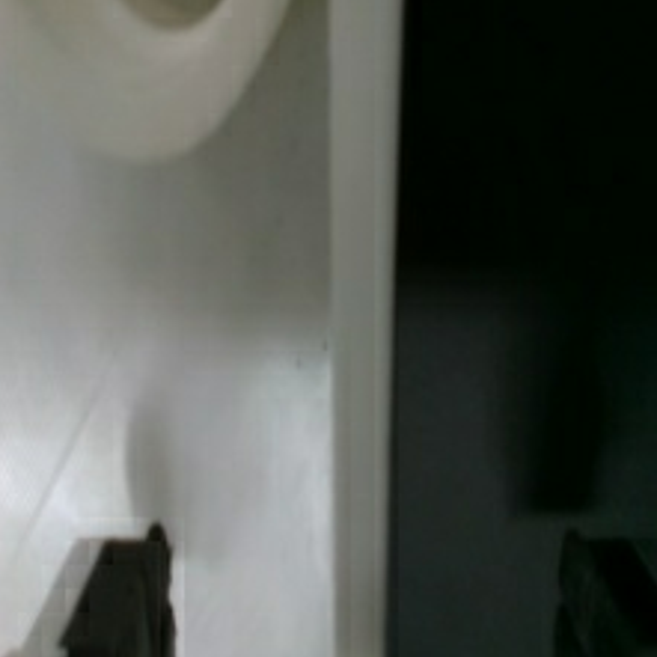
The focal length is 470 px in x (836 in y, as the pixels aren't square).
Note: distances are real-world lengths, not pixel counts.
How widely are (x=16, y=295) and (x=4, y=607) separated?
0.046 meters

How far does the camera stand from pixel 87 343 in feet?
0.308

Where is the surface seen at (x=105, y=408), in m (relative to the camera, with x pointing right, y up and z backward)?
(-0.046, -0.009, -0.097)

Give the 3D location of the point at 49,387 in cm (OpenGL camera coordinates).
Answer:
(-5.7, -0.7, -9.6)

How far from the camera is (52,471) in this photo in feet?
0.331

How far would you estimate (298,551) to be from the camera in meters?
0.103

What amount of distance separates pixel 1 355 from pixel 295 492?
0.061 m

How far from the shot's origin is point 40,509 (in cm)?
10.3

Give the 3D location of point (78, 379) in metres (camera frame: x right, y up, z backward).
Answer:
(-0.050, -0.006, -0.096)

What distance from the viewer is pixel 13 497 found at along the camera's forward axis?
4.02 inches

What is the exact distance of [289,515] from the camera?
0.332 ft

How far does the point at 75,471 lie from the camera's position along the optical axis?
0.331ft

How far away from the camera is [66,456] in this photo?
100 millimetres

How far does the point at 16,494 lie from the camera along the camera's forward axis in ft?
0.335
